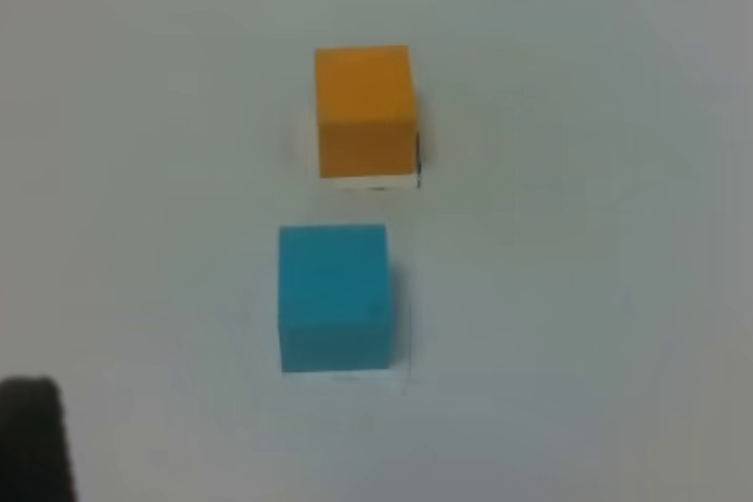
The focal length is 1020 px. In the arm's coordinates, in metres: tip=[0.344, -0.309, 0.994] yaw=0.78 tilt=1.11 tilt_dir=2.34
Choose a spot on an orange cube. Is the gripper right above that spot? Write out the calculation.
Orange cube: at (363, 110)
Spot straight below the gripper: below the image
Gap right in the image ≈ 0.003 m
Gap up in the image ≈ 0.228 m
Image right, in the arm's axes = (cos(yaw), sin(yaw)) = (cos(0.78), sin(0.78)) = (0.711, 0.703)
Image up, in the arm's axes = (-sin(yaw), cos(yaw)) = (-0.703, 0.711)
Move = gap right × image right + gap up × image up = 0.003 × (0.711, 0.703) + 0.228 × (-0.703, 0.711) = (-0.158, 0.164) m
New position = tip + move = (0.344, -0.309) + (-0.158, 0.164) = (0.186, -0.145) m
Length of the move = √((-0.158)² + 0.164²) = 0.228 m
Lined up (within 0.02 m)? 0.228 ≥ 0.02, so no
